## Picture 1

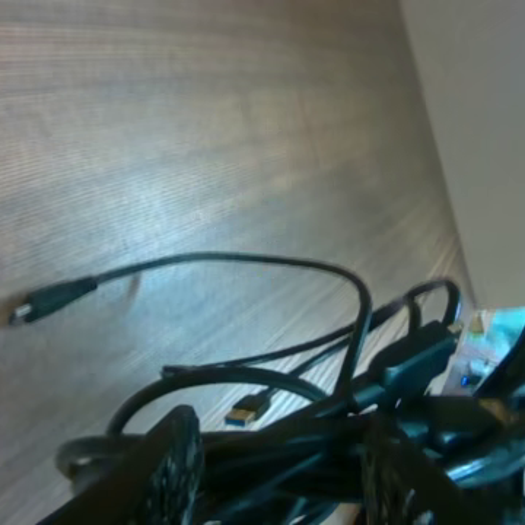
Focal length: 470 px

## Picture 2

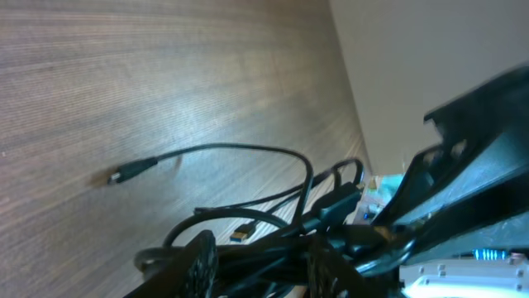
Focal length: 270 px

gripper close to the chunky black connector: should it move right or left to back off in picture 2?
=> Right
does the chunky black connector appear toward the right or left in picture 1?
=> Left
